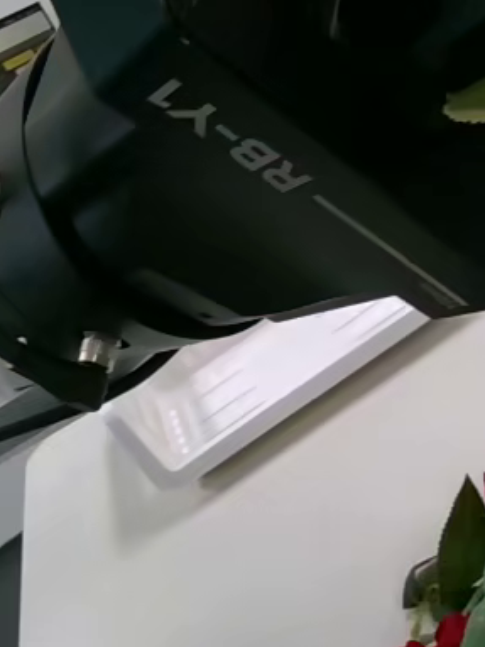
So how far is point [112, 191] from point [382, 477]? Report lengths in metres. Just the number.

0.414

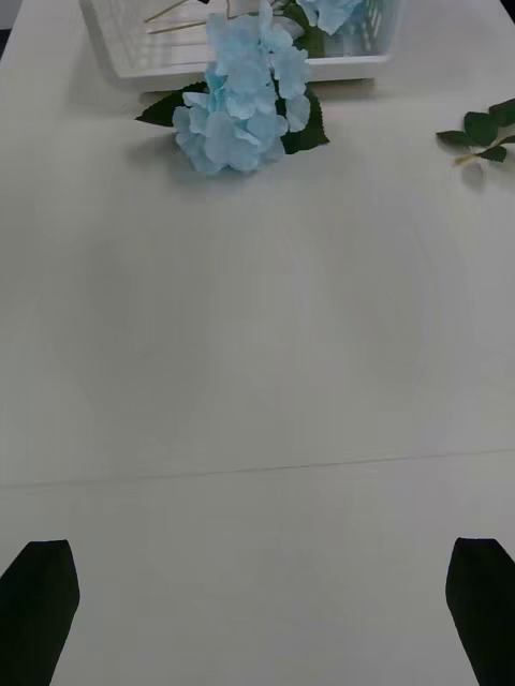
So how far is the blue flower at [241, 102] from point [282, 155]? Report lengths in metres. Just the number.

0.082

